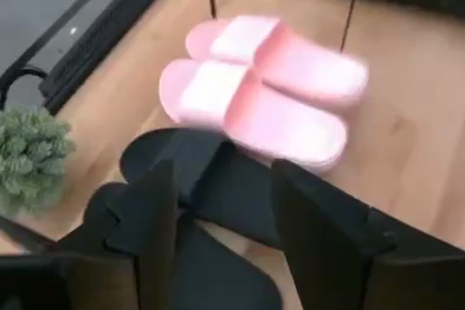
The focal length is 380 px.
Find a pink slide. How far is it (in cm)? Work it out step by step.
Position in the image: (217, 97)
Edges: (160, 76), (345, 144)
Span in pixels = √((345 − 160)² + (144 − 76)²) = 197 px
Physical span ≈ 24.2 cm
Depth = focal length × physical span / span in pixels = 380 × 24.2 / 197 = 46.7 cm
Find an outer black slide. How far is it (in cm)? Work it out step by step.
Position in the image: (221, 178)
Edges: (194, 214), (232, 143)
Span in pixels = √((232 − 194)² + (214 − 143)²) = 81 px
Physical span ≈ 8.7 cm
Depth = focal length × physical span / span in pixels = 380 × 8.7 / 81 = 40.8 cm
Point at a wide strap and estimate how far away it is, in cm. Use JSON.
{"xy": [249, 30], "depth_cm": 48.2}
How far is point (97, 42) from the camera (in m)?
0.659
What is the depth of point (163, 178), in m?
0.091
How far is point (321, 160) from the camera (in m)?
0.406
